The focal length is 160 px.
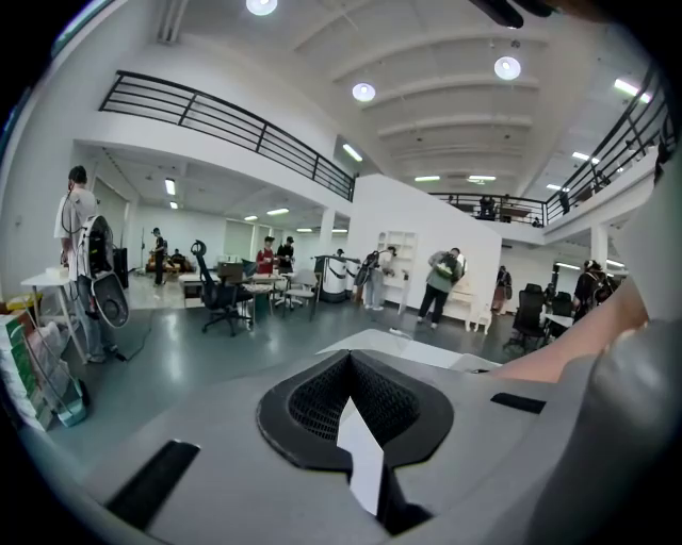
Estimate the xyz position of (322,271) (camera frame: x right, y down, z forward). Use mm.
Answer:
(-490, 24, 3405)

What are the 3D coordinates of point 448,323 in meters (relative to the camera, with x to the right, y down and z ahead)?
(2.075, 1.060, 2.858)

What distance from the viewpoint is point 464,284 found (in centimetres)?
284.5

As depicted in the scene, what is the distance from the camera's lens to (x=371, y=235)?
13.121ft

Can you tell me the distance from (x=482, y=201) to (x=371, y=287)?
4.24 metres

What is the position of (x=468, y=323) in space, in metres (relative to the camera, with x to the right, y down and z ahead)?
(2.334, 0.996, 2.550)

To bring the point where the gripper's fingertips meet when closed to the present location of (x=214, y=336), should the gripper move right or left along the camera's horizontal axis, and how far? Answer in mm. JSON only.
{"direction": "left", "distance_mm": 1452}

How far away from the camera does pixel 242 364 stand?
1161 mm

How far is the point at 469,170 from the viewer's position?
15.613 feet

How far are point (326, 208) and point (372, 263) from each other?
177.9 centimetres

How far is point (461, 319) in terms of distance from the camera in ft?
10.03

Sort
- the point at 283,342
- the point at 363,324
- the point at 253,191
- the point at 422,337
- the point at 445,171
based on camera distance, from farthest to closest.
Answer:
the point at 445,171
the point at 253,191
the point at 363,324
the point at 422,337
the point at 283,342

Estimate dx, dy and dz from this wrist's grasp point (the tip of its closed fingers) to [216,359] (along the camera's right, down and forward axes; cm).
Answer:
(-117.3, 75.1, 101.2)

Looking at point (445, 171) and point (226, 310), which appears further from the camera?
point (445, 171)

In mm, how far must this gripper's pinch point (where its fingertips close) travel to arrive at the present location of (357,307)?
3362

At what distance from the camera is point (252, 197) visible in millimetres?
3699

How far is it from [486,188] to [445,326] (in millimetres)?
6531

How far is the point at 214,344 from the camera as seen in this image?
1.31 m

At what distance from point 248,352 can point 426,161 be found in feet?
25.56

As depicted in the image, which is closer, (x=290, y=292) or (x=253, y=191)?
(x=290, y=292)

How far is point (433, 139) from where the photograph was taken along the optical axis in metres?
4.20

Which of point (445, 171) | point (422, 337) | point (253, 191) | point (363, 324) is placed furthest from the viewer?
point (445, 171)

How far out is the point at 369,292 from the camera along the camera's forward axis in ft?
11.34

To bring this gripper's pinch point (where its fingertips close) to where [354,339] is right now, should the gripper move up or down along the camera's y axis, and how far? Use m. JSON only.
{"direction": "down", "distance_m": 0.258}

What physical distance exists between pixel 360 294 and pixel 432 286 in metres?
1.64

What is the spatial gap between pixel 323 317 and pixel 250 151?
3032 mm
